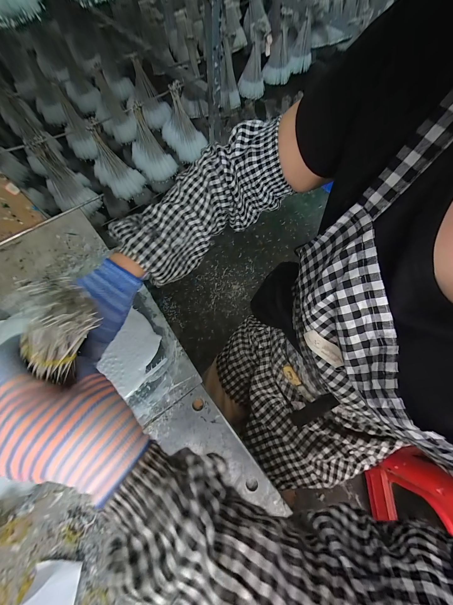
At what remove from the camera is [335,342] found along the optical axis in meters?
0.281

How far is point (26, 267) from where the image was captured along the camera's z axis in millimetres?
463

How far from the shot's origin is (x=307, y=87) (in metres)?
1.204

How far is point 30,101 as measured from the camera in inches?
30.98

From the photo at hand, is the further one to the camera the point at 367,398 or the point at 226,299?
the point at 226,299

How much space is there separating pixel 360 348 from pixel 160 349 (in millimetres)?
320

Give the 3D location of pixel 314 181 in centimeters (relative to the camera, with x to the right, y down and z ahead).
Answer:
(11.5, -15.8, 28.6)

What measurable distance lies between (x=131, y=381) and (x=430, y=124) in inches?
18.35

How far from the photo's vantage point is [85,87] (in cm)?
78.0

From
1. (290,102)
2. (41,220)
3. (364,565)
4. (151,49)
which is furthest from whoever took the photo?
(290,102)

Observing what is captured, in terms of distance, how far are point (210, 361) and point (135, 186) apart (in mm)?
783

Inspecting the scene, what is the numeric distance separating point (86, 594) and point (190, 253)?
0.475m

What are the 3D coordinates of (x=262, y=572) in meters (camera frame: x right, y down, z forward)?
(0.024, 0.180, 0.147)

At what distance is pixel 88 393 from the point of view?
18.0 cm

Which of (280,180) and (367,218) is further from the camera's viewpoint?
(280,180)

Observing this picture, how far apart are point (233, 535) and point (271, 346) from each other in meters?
0.334

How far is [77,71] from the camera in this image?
0.824m

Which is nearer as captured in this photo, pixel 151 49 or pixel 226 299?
pixel 151 49

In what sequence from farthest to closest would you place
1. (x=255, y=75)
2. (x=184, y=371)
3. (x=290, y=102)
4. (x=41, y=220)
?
(x=290, y=102) → (x=255, y=75) → (x=41, y=220) → (x=184, y=371)

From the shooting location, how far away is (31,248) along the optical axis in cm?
47.8

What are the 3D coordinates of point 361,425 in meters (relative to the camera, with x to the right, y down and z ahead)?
(0.239, 0.217, 0.388)

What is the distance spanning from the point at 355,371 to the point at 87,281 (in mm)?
306

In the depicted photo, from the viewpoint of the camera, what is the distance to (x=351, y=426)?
0.391 meters
